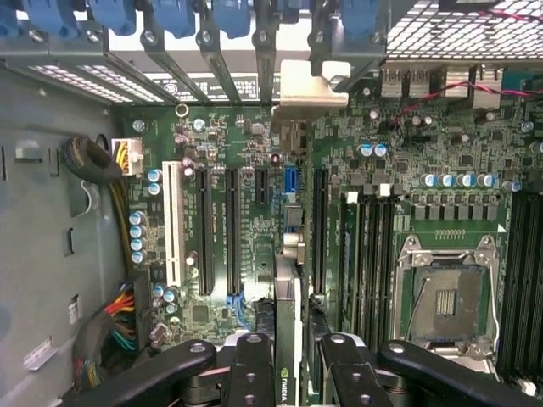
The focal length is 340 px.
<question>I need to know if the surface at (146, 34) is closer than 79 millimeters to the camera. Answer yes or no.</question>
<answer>no</answer>
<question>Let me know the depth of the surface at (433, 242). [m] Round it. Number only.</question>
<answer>0.24</answer>
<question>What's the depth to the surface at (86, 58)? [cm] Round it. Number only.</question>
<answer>12</answer>
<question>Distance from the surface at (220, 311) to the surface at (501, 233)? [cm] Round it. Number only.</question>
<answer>21</answer>
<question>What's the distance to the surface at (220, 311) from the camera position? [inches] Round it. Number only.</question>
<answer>10</answer>
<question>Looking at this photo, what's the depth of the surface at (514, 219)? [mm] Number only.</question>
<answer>238</answer>
